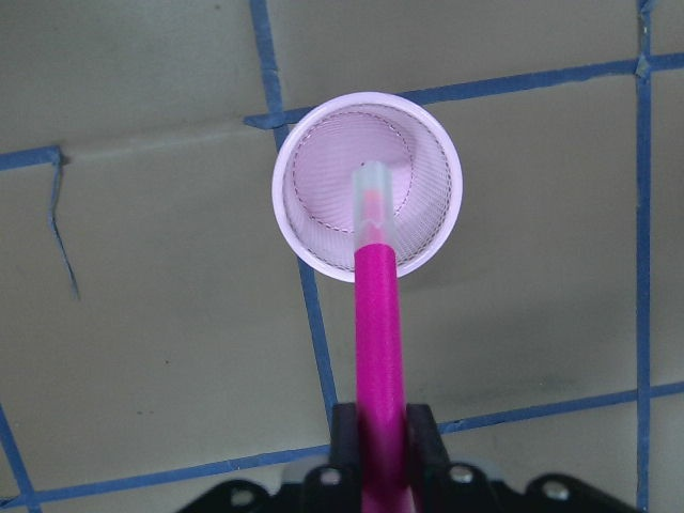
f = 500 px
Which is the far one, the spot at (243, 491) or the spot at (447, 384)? spot at (447, 384)
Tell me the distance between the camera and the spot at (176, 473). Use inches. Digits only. 14.9
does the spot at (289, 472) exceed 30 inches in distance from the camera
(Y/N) N
